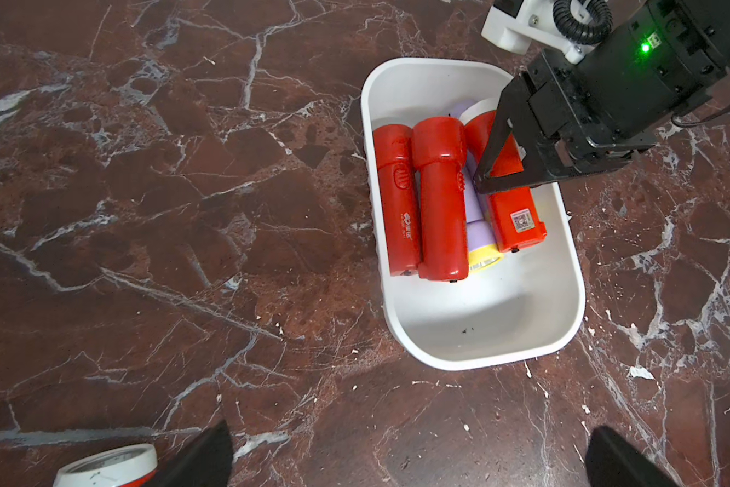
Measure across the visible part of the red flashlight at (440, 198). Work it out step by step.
True size ≈ 12.2 cm
Opposite edges: (438, 117), (442, 280)
Size in pixels = √((442 - 438)² + (280 - 117)²) = 163 px
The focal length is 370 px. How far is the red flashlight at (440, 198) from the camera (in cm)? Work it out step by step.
Distance from the camera = focal length · true size / size in pixels = 370 · 12.2 / 163 = 27.7 cm
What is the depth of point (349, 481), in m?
0.272
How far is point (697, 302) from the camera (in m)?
0.405
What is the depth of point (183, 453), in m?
0.081
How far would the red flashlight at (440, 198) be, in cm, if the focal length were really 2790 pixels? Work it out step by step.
Distance from the camera = focal length · true size / size in pixels = 2790 · 12.2 / 163 = 208.8 cm
